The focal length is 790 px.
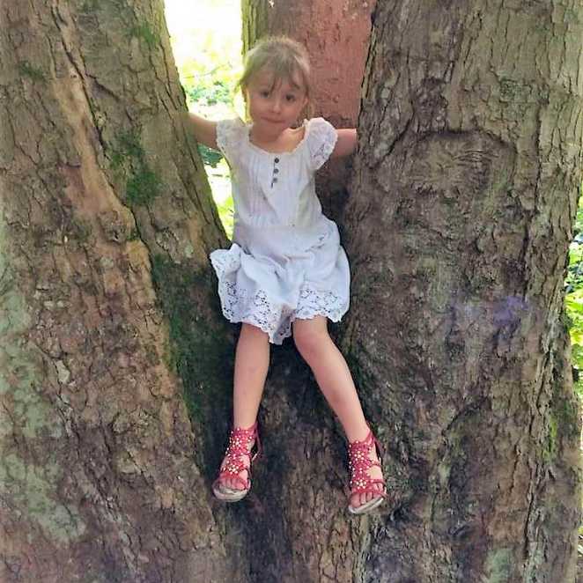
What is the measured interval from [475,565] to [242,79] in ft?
5.61

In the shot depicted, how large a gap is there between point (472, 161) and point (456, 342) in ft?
1.68

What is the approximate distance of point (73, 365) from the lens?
2.15 meters

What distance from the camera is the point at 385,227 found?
2.34m

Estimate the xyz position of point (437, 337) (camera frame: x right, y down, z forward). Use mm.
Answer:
(419, 133, 2277)

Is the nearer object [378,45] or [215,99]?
[378,45]

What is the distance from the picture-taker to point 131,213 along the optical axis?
7.13 feet

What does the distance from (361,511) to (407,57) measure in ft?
4.23

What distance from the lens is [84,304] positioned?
6.97 ft

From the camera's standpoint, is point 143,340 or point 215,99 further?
point 215,99

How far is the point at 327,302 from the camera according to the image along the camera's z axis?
2355mm

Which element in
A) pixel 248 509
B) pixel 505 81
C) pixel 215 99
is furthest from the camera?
pixel 215 99

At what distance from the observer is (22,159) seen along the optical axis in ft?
6.74

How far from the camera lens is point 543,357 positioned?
7.74 ft

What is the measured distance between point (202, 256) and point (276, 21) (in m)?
0.90

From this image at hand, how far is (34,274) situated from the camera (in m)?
2.10

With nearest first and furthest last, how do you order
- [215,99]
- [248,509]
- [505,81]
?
1. [505,81]
2. [248,509]
3. [215,99]

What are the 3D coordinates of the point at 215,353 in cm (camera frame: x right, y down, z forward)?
(-23, 19, 243)

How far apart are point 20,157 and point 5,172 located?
57mm

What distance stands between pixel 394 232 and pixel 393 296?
0.62 ft

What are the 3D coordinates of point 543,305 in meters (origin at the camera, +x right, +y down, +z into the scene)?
(0.73, 0.04, 2.29)

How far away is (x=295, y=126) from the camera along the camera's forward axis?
2652 millimetres
